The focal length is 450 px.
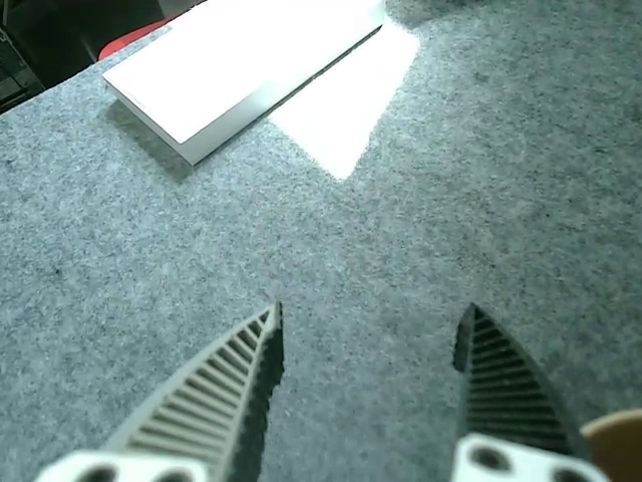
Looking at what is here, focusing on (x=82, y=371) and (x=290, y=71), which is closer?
(x=82, y=371)

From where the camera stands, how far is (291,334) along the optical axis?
0.758ft

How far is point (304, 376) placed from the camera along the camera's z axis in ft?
0.720

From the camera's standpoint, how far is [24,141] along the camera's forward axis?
327 mm

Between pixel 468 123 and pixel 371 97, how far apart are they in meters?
0.067

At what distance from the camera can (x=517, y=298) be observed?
22.7cm

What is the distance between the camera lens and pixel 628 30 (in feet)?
1.032

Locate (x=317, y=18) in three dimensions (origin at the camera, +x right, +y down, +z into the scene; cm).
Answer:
(-0.1, -16.0, 32.7)

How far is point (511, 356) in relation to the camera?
0.103m

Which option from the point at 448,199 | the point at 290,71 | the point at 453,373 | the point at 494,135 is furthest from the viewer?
the point at 290,71

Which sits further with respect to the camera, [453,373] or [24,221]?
[24,221]

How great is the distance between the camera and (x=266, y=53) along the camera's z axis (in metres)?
0.313

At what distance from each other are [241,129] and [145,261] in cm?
10.9

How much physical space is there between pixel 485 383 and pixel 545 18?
0.329 m

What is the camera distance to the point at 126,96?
0.306 m

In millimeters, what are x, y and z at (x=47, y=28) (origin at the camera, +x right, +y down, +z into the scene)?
(-926, -727, 1542)

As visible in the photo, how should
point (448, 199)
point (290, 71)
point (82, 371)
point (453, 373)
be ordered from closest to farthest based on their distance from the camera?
point (453, 373)
point (82, 371)
point (448, 199)
point (290, 71)

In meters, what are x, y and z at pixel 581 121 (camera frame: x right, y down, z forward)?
(0.161, -0.074, 0.279)

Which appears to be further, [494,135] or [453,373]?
[494,135]

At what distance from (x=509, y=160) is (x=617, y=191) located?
2.33 inches

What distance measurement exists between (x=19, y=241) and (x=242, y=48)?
193mm

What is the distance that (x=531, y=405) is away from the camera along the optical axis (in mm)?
88
